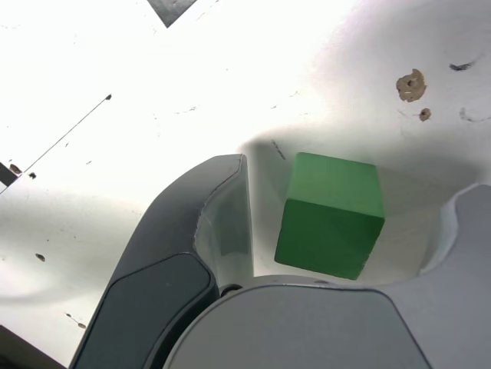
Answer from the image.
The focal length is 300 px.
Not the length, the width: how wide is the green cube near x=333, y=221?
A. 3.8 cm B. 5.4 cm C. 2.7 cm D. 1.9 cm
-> A.
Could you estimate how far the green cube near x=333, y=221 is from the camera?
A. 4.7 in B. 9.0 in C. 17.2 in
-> A.
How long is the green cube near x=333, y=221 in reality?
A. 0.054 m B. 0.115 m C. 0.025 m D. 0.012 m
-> A.
